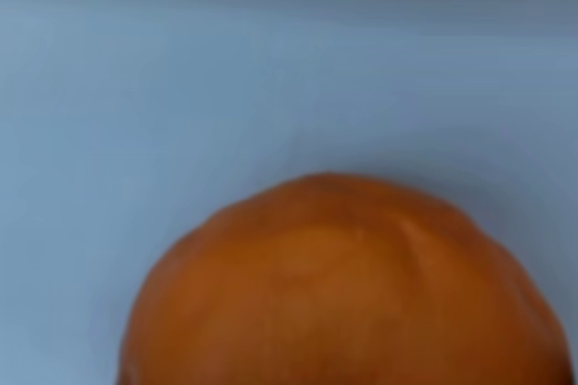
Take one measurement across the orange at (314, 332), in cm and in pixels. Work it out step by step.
True size: about 7.0 cm
Edge pixels: (127, 332), (563, 332)
Size in pixels = 563 - 127 = 436 px
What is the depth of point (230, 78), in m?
0.179
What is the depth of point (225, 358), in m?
0.111
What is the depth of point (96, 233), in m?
0.178
